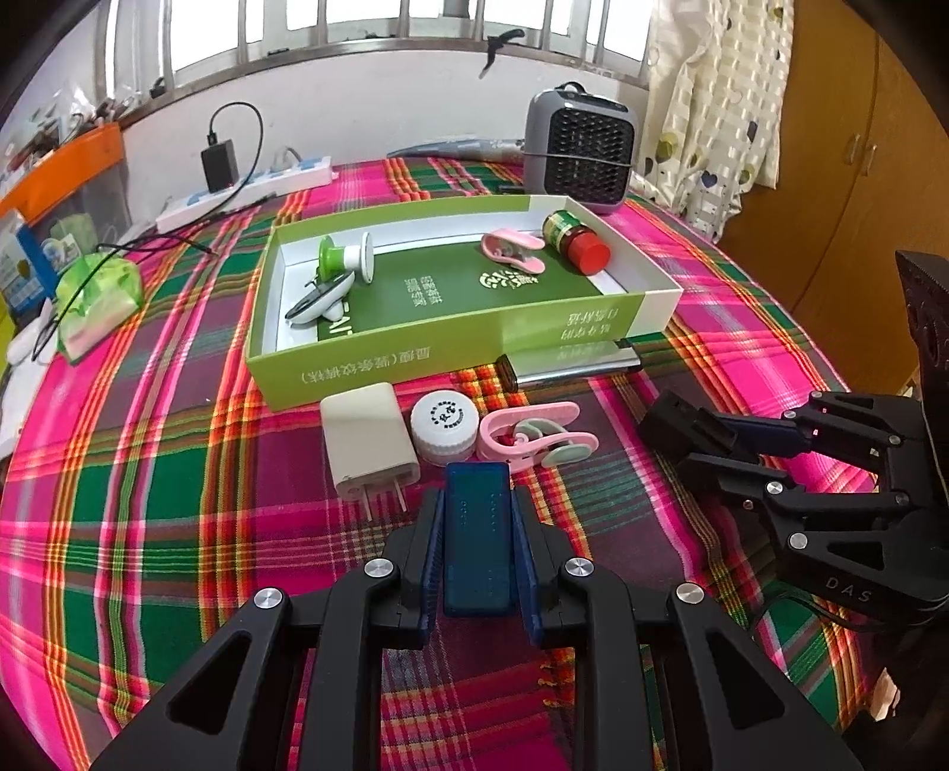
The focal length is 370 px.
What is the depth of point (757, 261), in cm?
75.5
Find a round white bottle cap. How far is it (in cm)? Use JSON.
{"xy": [446, 419], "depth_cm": 14.1}
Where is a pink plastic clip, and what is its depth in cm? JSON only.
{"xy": [525, 454], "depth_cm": 13.6}
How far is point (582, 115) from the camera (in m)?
0.249
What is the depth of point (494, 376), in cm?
17.9
